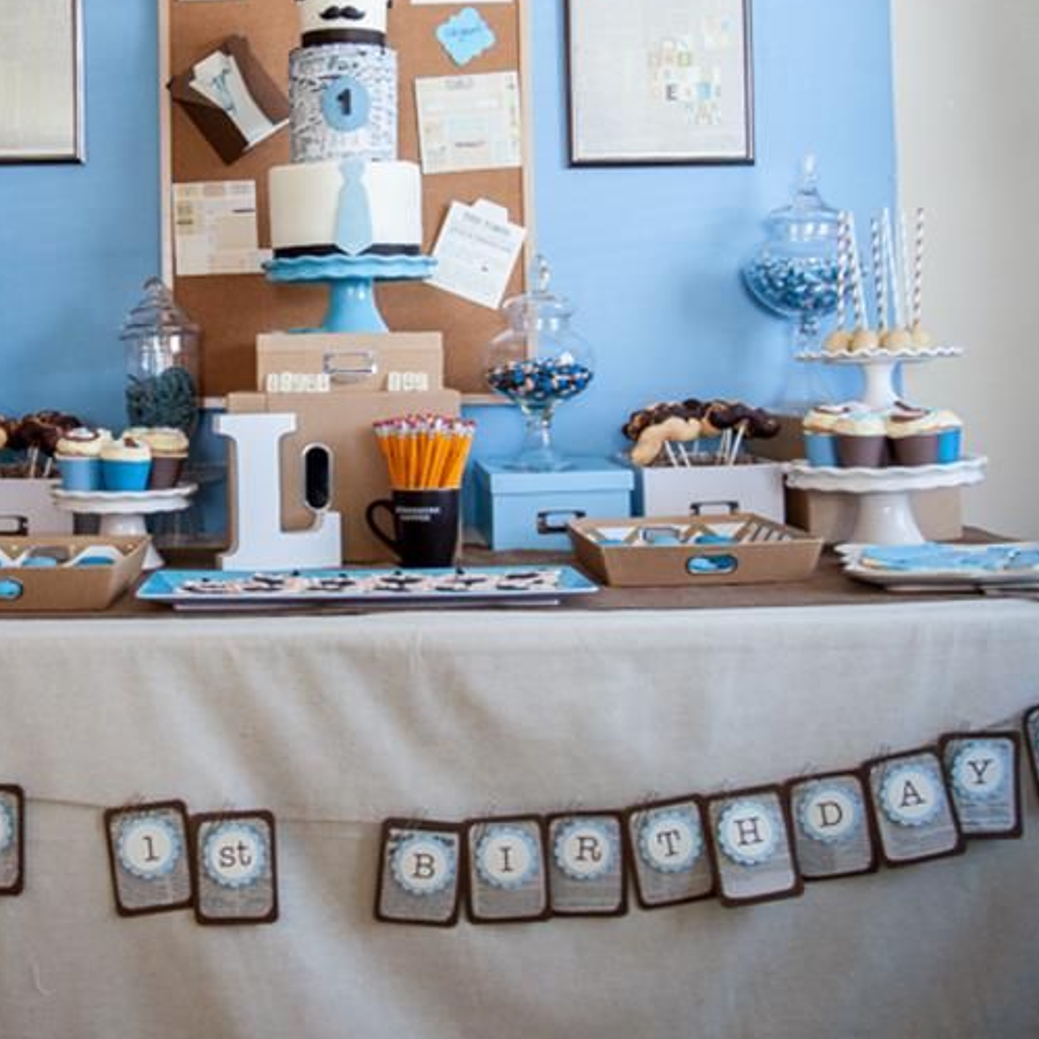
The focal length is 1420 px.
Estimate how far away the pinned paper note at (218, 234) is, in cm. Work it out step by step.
Opposite edges: (218, 180), (218, 277)
Real span ≈ 14.8 cm
Span in pixels = 277 - 180 = 97 px
Depth = focal length × real span / span in pixels = 1420 × 14.8 / 97 = 216.7 cm
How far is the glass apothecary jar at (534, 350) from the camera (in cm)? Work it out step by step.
Opposite edges: (538, 259), (551, 467)
Real span ≈ 29.8 cm
Span in pixels = √((551 - 538)² + (467 - 259)²) = 208 px
Depth = focal length × real span / span in pixels = 1420 × 29.8 / 208 = 203.4 cm
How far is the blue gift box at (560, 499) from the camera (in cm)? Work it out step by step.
Opposite edges: (466, 511), (635, 504)
Real span ≈ 22.2 cm
Span in pixels = √((635 - 466)² + (511 - 504)²) = 169 px
Depth = focal length × real span / span in pixels = 1420 × 22.2 / 169 = 186.5 cm
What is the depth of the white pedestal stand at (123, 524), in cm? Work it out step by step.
Opposite edges: (54, 493), (195, 491)
Real span ≈ 18.0 cm
Span in pixels = √((195 - 54)² + (493 - 491)²) = 141 px
Depth = focal length × real span / span in pixels = 1420 × 18.0 / 141 = 181.3 cm
